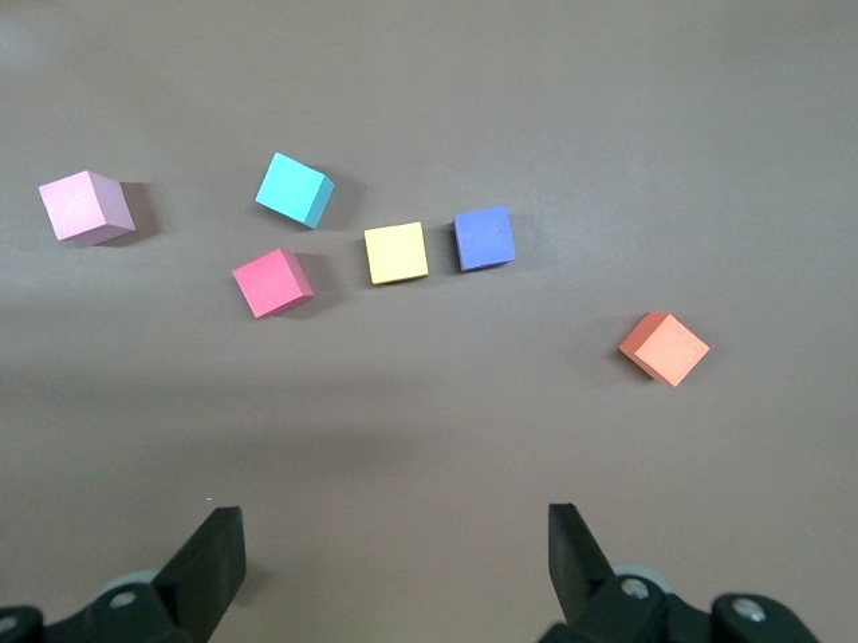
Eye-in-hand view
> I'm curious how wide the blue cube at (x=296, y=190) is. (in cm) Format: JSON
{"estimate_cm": 7.1}
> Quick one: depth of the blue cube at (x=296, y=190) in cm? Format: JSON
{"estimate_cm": 57.2}
